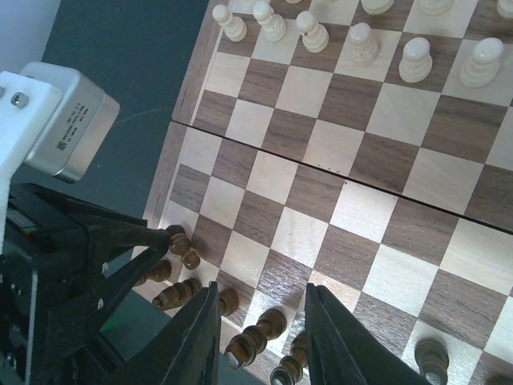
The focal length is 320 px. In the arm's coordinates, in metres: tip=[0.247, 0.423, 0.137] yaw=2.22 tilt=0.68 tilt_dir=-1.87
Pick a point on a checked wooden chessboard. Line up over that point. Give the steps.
Checked wooden chessboard: at (339, 176)
Where the gripper would land: (335, 261)
Offset right in the picture ≈ 0.004 m
Offset up in the picture ≈ 0.051 m
Picture right, in the arm's axes = (cos(yaw), sin(yaw)) = (cos(2.22), sin(2.22)) = (-0.605, 0.797)
Picture up, in the arm's axes = (-sin(yaw), cos(yaw)) = (-0.797, -0.605)
Move = offset right × picture right + offset up × picture up = 0.004 × (-0.605, 0.797) + 0.051 × (-0.797, -0.605) = (-0.043, -0.028) m
Goal = tip + move = (0.247, 0.423) + (-0.043, -0.028) = (0.204, 0.395) m
Length of the move = √((-0.043)² + (-0.028)²) = 0.051 m
Lined up already (within 0.02 m)? 0.051 ≥ 0.02, so no
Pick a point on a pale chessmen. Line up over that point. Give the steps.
Pale chessmen: at (479, 68)
Where the gripper would land: (335, 261)
Offset right in the picture ≈ 0.075 m
Offset up in the picture ≈ 0.097 m
Picture right, in the arm's axes = (cos(yaw), sin(yaw)) = (cos(2.22), sin(2.22)) = (-0.605, 0.797)
Picture up, in the arm's axes = (-sin(yaw), cos(yaw)) = (-0.797, -0.605)
Move = offset right × picture right + offset up × picture up = 0.075 × (-0.605, 0.797) + 0.097 × (-0.797, -0.605) = (-0.123, 0.001) m
Goal = tip + move = (0.247, 0.423) + (-0.123, 0.001) = (0.124, 0.424) m
Length of the move = √((-0.123)² + 0.001²) = 0.123 m
Lined up already (within 0.02 m)? 0.123 ≥ 0.02, so no
